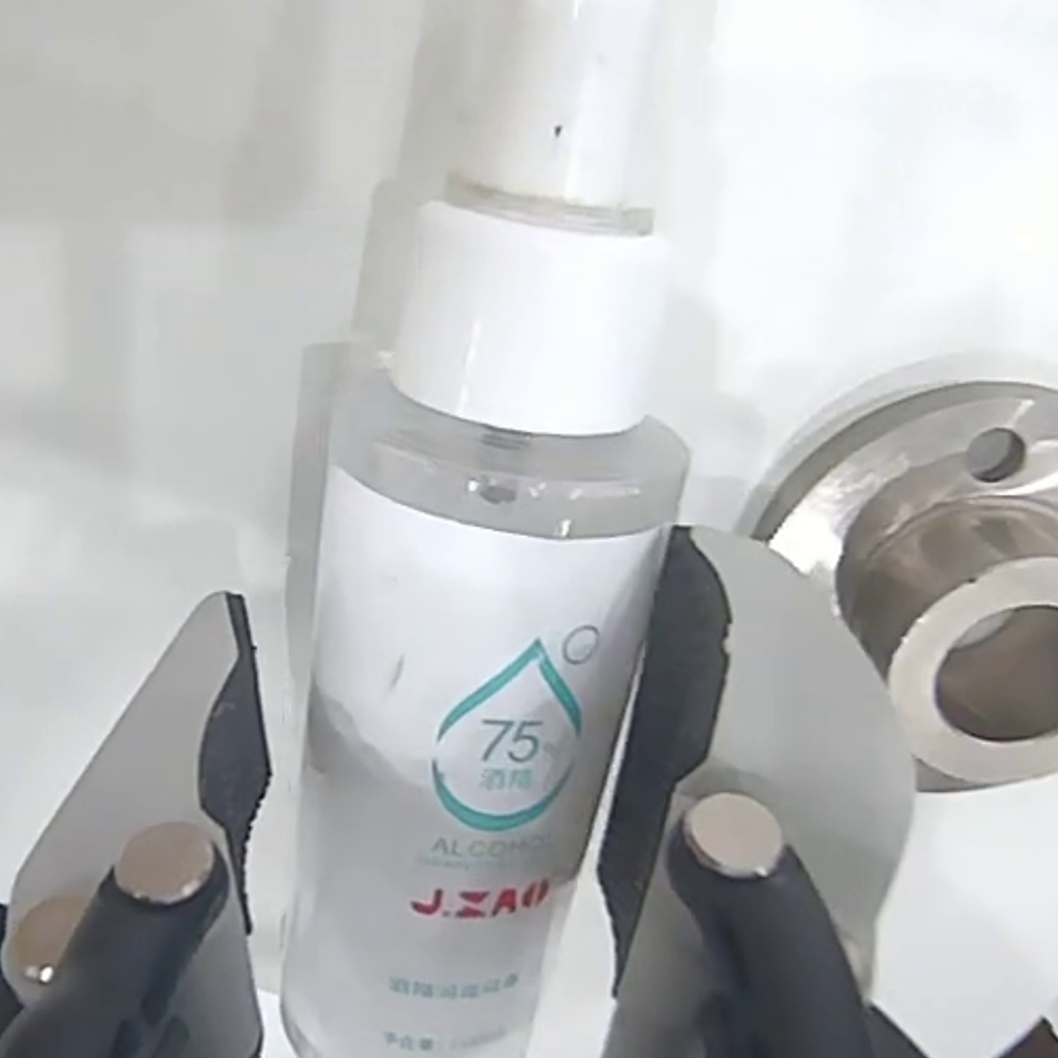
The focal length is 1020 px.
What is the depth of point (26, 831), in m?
0.17
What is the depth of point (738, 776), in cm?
9.2
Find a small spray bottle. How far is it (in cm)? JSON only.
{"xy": [506, 492], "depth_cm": 9.6}
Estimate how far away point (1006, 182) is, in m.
0.11
